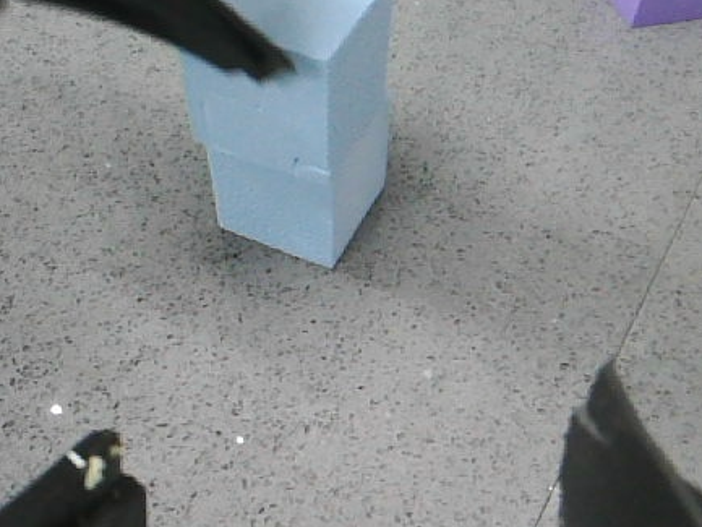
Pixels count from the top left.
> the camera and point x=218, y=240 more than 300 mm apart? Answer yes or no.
Yes.
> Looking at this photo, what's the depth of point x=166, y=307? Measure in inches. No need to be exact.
14 in.
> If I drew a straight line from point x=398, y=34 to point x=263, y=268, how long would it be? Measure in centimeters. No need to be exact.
19 cm.
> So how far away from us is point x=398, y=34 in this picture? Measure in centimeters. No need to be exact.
47 cm.
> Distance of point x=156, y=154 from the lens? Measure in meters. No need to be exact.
0.40 m.
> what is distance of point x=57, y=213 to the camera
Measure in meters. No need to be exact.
0.38 m.
